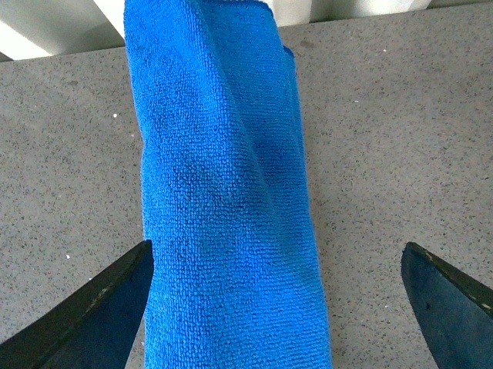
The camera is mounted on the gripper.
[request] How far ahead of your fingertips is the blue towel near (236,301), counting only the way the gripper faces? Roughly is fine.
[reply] 1 in.
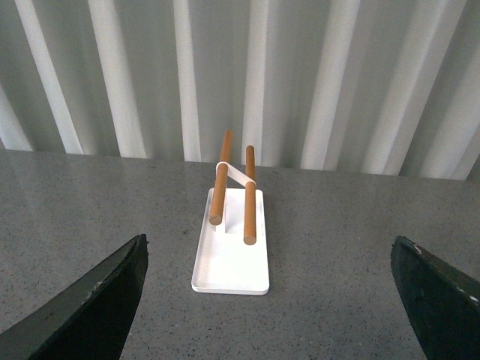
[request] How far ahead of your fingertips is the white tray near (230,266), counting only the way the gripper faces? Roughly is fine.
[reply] 10 in.
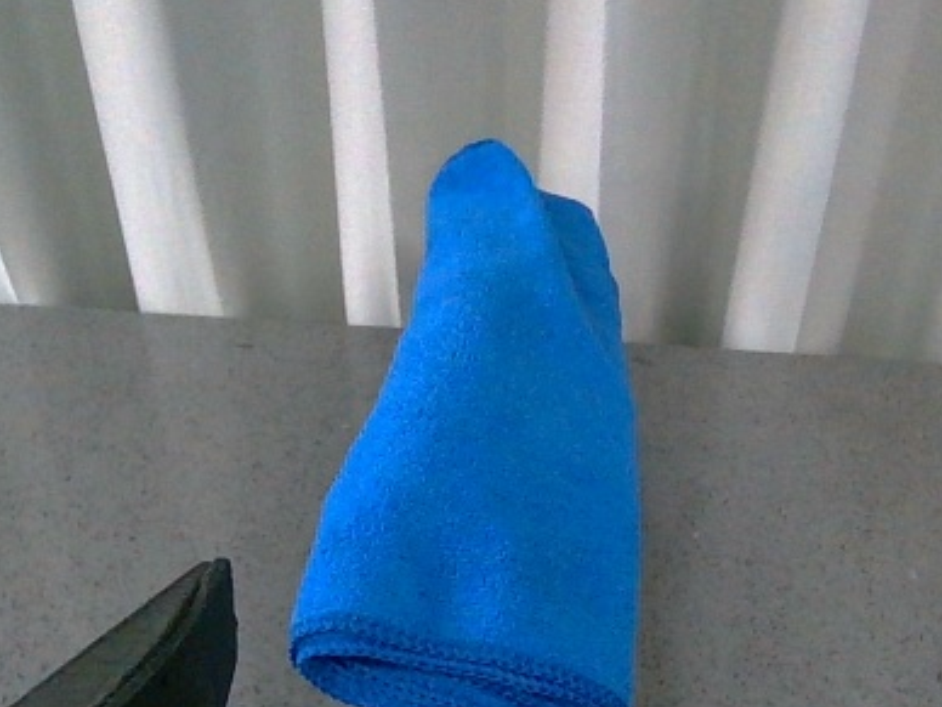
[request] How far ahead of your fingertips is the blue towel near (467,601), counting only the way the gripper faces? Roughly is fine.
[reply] 6 in.
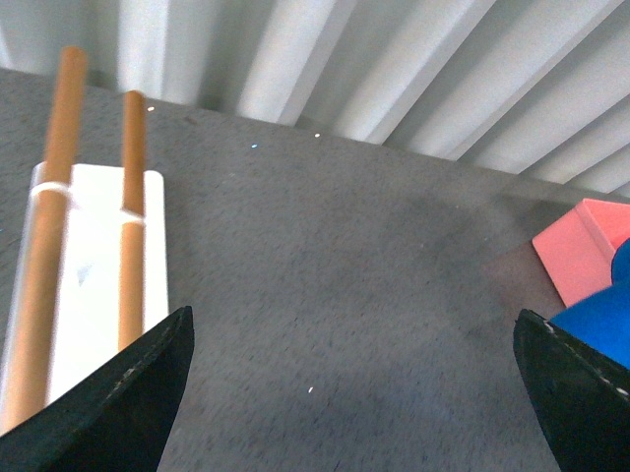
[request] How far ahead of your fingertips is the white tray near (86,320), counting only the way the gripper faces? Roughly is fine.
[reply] 6 in.
